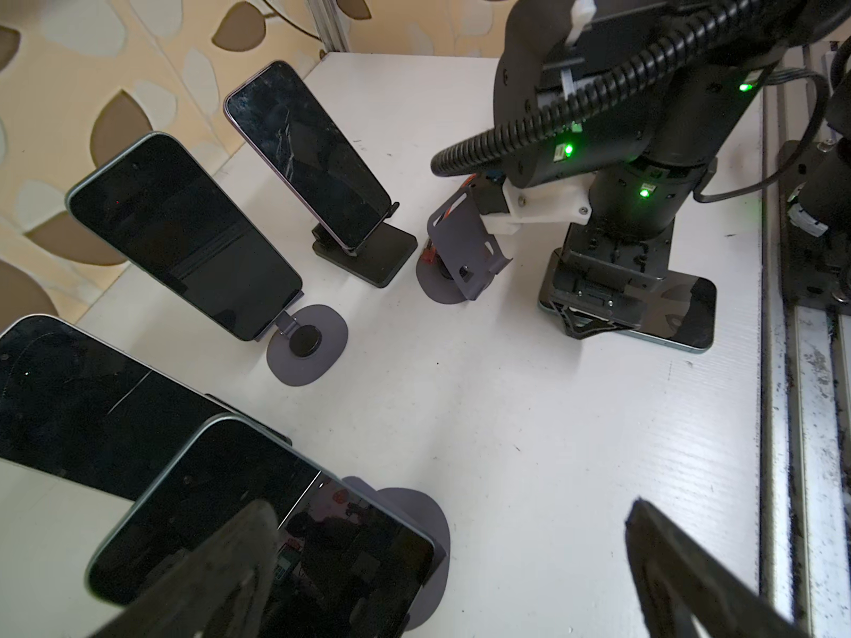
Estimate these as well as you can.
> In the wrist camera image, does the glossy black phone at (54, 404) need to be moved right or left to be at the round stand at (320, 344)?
Right
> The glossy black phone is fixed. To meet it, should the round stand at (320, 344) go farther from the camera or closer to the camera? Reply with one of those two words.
Closer
